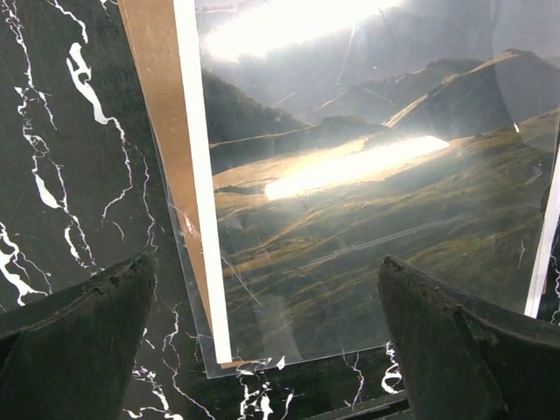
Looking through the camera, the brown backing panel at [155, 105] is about 0.252 m away.
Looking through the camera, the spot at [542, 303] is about 0.362 m away.
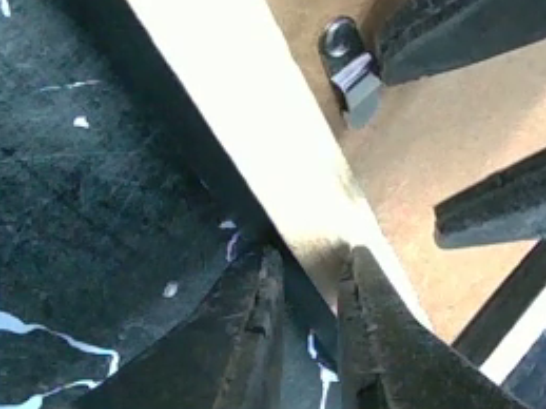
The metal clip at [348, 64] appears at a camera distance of 0.140 m.
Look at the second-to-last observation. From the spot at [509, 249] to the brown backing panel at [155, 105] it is 0.311 m.
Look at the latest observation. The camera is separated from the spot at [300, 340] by 0.185 m.
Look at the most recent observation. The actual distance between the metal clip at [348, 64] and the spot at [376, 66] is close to 0.006 m.
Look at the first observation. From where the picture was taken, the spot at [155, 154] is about 0.268 m away.
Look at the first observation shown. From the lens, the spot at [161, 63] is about 0.245 m away.
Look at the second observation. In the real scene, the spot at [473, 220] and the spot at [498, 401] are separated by 0.047 m, point to point.
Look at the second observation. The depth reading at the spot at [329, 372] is 0.200 m.
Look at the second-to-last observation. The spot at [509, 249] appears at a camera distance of 0.331 m.
